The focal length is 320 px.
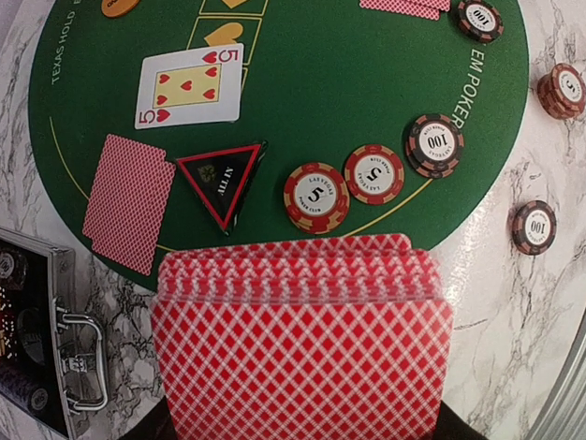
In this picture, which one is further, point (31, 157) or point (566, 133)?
point (31, 157)

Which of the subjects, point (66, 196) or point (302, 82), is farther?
point (66, 196)

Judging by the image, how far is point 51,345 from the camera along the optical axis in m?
0.21

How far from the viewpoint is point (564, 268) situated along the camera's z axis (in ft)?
0.62

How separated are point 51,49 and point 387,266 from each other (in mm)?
379

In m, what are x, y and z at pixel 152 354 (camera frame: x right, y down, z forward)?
(-0.118, 0.112, 0.230)

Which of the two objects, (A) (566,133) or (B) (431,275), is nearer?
(B) (431,275)

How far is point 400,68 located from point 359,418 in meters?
0.22

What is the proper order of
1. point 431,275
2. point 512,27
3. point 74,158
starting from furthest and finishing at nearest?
1. point 74,158
2. point 512,27
3. point 431,275

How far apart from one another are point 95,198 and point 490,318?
0.33 metres

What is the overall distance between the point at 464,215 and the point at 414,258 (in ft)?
0.55

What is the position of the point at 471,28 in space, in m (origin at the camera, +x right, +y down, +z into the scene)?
(0.133, -0.145, 0.181)

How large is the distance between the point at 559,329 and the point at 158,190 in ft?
1.14

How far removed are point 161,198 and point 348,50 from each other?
17.5 cm

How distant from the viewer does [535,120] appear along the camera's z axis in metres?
0.19

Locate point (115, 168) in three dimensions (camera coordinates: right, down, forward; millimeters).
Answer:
(-143, -41, 225)

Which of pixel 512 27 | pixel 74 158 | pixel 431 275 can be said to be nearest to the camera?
pixel 431 275

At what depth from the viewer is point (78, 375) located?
234 millimetres

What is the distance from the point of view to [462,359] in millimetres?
203

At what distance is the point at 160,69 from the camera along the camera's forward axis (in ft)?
0.72

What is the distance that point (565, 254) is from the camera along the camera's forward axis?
190mm

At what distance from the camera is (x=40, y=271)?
0.673 feet

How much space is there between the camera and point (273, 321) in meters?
0.06
